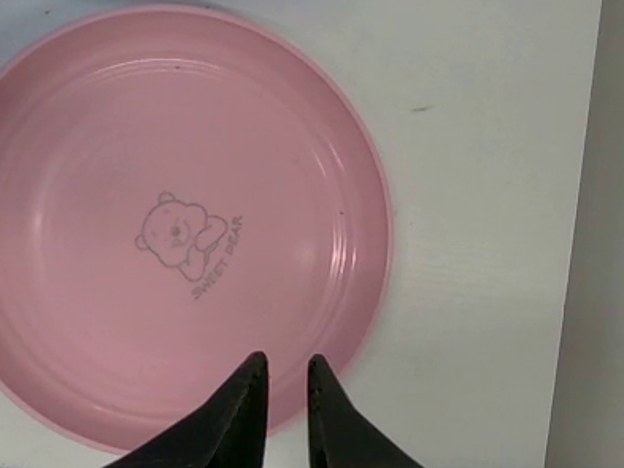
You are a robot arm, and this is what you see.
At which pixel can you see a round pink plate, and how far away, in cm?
(107, 181), 29 cm
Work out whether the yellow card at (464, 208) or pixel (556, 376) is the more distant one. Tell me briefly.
This image doesn't seem to have a yellow card in it.
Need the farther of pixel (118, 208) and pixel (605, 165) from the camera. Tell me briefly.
Between pixel (118, 208) and pixel (605, 165), the greater distance from the camera belongs to pixel (605, 165).
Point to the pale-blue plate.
I can't spot any pale-blue plate.
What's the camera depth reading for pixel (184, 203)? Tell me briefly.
Pixel (184, 203) has a depth from the camera of 30 cm.
